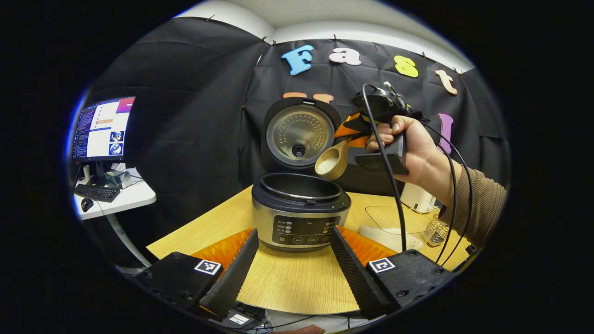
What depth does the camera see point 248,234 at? Around 127 mm.
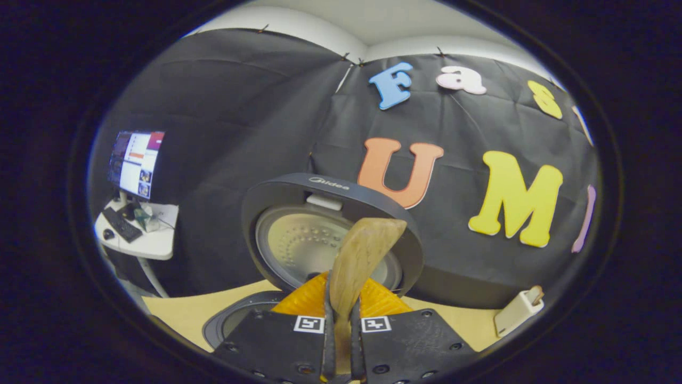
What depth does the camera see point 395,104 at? Around 682 mm.
